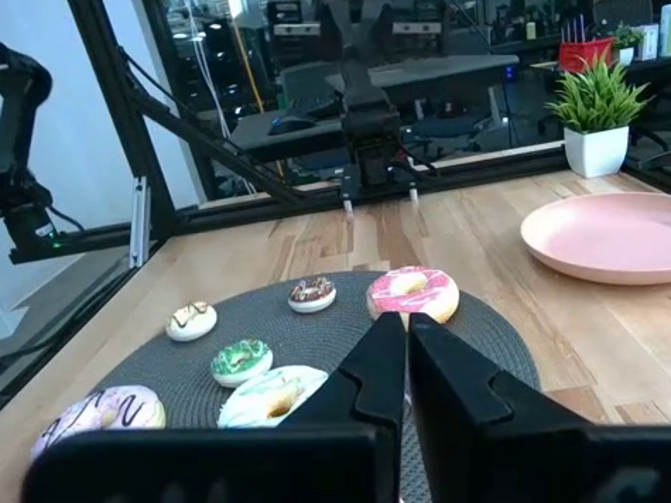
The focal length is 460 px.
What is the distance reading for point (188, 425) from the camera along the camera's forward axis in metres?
0.35

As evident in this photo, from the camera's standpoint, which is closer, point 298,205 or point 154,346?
point 154,346

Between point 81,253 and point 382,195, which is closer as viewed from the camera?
point 382,195

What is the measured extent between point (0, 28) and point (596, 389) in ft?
10.42

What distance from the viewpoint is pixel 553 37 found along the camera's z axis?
8.432 feet

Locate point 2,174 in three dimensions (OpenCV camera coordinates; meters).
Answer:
(-0.520, -0.121, 0.746)

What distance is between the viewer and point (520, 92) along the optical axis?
2692mm

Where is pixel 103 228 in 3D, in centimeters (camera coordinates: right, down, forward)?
(-42.0, -4.3, 86.0)

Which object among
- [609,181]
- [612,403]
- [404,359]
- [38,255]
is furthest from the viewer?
[38,255]

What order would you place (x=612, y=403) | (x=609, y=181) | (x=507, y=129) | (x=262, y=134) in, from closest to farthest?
(x=612, y=403) < (x=609, y=181) < (x=262, y=134) < (x=507, y=129)

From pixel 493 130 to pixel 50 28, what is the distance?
265.6cm

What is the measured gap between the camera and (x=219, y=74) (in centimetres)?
317.1

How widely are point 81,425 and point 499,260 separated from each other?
0.41 meters

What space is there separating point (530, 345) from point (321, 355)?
0.569 feet

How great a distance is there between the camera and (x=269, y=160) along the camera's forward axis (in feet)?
3.97

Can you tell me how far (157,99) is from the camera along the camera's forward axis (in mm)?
749

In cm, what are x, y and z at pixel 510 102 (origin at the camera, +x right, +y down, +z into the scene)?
(106.4, -90.3, 271.2)

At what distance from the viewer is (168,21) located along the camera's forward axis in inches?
119.88

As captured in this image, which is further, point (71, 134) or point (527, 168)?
point (71, 134)

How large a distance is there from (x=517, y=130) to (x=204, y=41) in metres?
2.12

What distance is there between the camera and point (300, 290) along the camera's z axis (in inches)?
19.19

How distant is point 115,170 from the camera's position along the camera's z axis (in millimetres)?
3105

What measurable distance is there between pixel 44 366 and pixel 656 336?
56.9 centimetres
